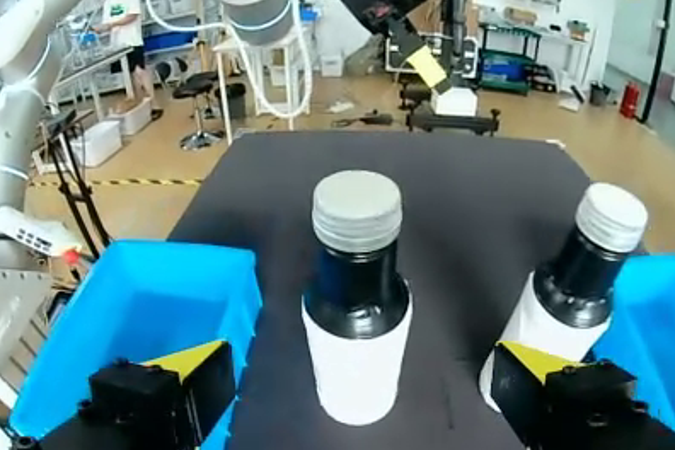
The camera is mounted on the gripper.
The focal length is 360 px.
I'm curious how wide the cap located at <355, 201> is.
3.7 cm.
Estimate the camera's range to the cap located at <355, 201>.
15.0 cm.
